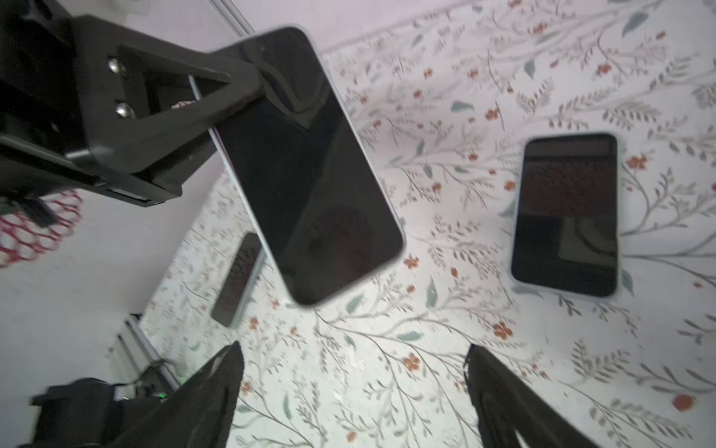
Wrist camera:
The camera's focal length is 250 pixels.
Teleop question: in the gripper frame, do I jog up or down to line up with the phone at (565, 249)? down
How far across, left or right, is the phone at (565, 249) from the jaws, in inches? 7.1 right
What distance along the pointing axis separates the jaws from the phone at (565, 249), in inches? 4.6
